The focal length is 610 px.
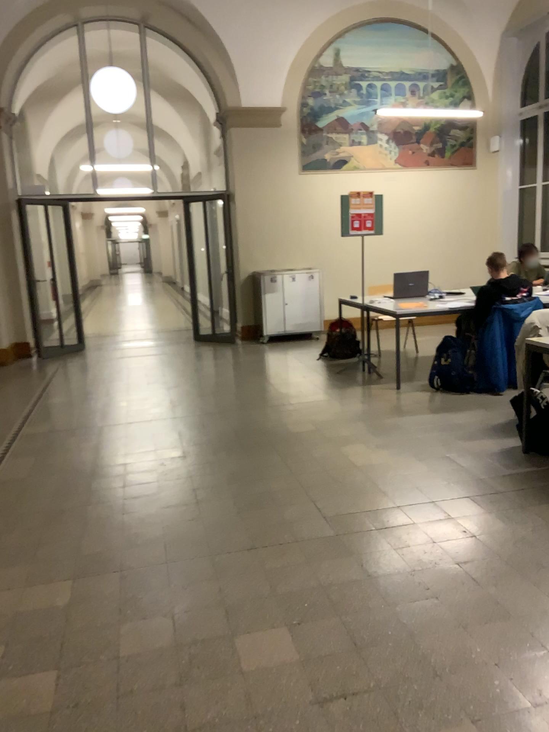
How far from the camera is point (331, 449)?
407 centimetres

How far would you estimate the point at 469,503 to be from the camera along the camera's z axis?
315cm

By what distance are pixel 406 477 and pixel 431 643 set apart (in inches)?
59.2

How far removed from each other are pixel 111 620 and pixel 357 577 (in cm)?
98

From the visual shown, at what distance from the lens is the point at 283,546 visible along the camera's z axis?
2.81 m

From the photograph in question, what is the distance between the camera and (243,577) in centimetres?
256

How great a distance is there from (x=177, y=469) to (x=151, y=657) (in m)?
1.79

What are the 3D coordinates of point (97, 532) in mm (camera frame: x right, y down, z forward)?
(-875, 864, 3047)

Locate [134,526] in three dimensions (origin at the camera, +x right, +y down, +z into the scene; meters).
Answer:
(-0.70, 0.85, 3.09)

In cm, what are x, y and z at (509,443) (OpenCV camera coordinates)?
(154, 56, 401)

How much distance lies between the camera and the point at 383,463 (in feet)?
12.4

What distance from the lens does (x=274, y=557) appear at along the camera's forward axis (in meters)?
2.71

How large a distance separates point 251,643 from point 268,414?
2780 mm

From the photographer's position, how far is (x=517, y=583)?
2.40m

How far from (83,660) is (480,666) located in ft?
4.34

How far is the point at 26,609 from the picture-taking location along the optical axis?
7.96 feet

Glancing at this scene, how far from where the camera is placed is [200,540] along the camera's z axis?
290cm
